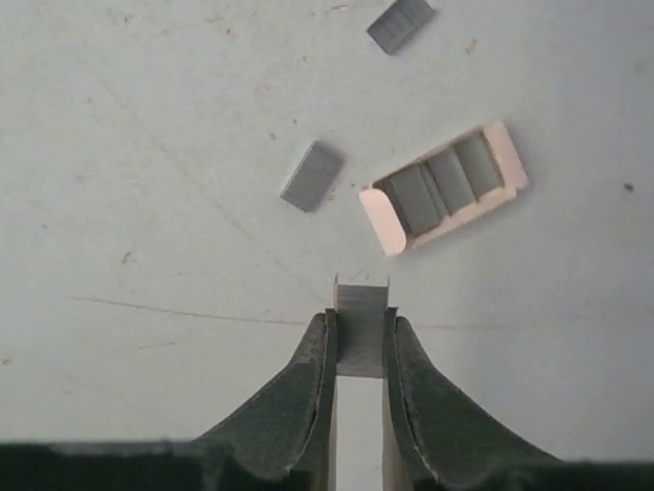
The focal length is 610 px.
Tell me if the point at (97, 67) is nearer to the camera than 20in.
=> Yep
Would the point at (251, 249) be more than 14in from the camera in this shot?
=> Nope
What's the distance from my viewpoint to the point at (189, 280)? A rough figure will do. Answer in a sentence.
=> The camera sees the point at (189, 280) at a depth of 10in.
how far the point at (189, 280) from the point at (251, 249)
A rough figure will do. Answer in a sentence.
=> The Euclidean distance from the point at (189, 280) to the point at (251, 249) measures 1in.
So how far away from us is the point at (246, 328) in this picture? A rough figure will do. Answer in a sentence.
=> The z-distance from the camera to the point at (246, 328) is 10in.
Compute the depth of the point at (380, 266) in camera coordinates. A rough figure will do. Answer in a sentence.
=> The picture puts the point at (380, 266) at a depth of 10in.
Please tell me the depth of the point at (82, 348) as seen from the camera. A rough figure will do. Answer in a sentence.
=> As far as I can tell, the point at (82, 348) is 10in from the camera.
